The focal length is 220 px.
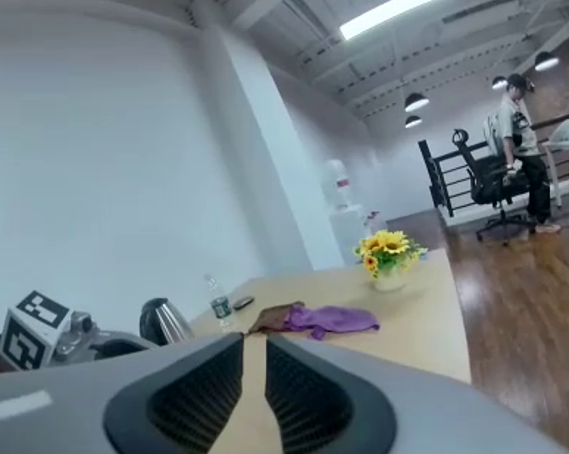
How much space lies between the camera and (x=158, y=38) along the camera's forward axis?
3.689ft

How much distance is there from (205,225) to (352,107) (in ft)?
16.874

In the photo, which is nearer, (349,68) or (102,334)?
(102,334)

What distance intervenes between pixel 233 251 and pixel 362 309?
0.855 metres

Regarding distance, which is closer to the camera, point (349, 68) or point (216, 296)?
point (216, 296)

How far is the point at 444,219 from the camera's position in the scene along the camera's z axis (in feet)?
10.305

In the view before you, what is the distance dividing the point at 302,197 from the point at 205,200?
26.60 inches

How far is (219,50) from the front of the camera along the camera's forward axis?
131.3 centimetres

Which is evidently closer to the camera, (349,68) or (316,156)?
(316,156)

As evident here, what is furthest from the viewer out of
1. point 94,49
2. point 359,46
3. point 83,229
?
point 359,46

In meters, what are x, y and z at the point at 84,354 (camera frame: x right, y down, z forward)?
(-0.220, 0.146, 0.170)

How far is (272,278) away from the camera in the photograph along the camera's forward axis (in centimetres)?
116.2

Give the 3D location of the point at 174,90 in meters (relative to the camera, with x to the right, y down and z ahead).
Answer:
(-0.676, -0.873, 1.171)

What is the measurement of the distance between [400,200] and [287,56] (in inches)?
159.52

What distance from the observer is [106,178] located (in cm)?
77.9

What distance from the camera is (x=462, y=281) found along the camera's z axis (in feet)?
5.416

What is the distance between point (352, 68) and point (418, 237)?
10.484 ft

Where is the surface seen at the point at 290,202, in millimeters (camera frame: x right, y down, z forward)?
(39, -159, 1412)

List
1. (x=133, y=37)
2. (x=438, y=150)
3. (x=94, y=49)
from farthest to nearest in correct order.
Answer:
(x=438, y=150) > (x=133, y=37) > (x=94, y=49)

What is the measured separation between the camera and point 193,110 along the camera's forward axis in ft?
4.157

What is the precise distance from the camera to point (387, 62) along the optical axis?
3.649 meters

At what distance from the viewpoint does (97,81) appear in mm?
780

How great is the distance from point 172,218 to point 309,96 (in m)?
3.123
